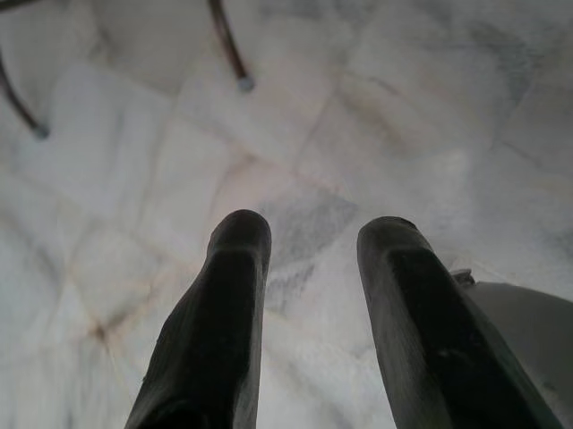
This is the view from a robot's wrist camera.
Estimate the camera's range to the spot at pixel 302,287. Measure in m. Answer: 0.641 m
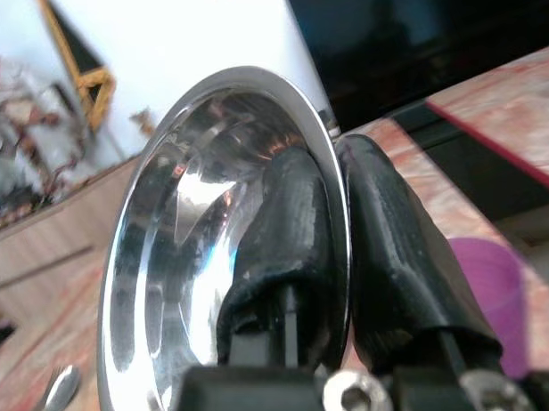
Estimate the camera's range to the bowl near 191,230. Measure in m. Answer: 0.183 m
